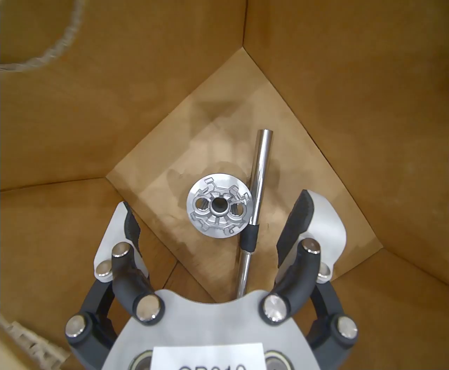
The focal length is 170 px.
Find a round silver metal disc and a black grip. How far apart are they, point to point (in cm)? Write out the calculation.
Round silver metal disc: pixel (219, 199), depth ≈ 16.4 cm
Black grip: pixel (248, 235), depth ≈ 19.3 cm
Difference in the image plane ≈ 5.4 cm
Depth difference = 19.3 - 16.4 = 2.9 cm
Total distance = sqrt(difference in the image plane^2 + depth difference^2) = sqrt(5.4^2 + 2.9^2) = 6.1 cm
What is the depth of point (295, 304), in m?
0.06
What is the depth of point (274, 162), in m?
0.19
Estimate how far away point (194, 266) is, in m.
0.22
